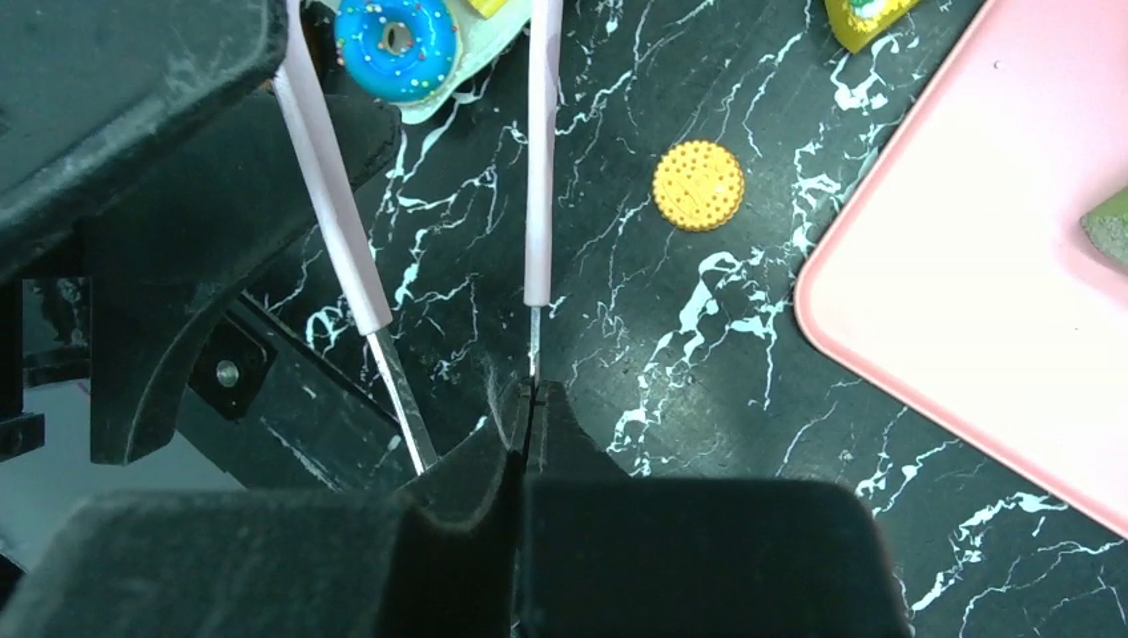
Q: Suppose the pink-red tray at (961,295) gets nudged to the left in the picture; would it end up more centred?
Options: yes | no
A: yes
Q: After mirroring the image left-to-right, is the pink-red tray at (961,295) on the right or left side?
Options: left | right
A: left
